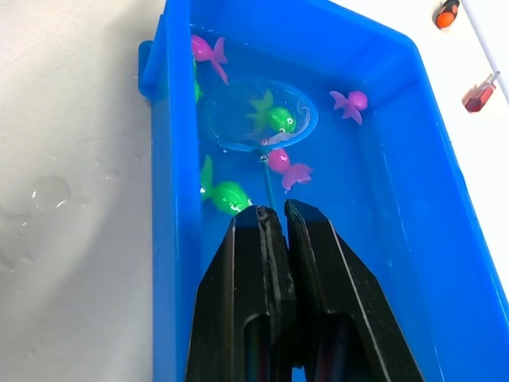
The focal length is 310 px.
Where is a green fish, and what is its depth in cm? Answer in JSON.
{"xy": [278, 119], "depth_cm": 20.0}
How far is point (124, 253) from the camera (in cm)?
16.0
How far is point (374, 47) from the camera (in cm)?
24.0
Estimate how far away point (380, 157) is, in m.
0.257
